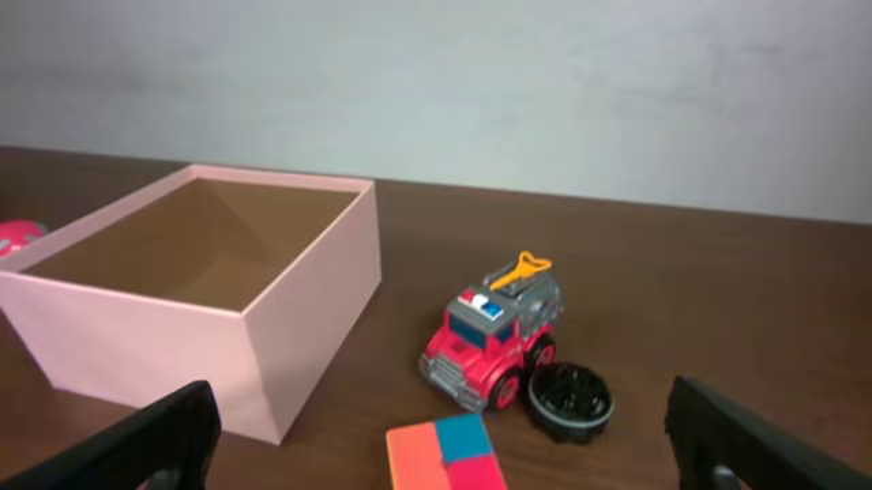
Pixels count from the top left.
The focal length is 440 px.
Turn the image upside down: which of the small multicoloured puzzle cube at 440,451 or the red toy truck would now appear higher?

The small multicoloured puzzle cube.

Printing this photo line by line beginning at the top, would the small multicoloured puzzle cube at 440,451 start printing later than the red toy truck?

Yes.

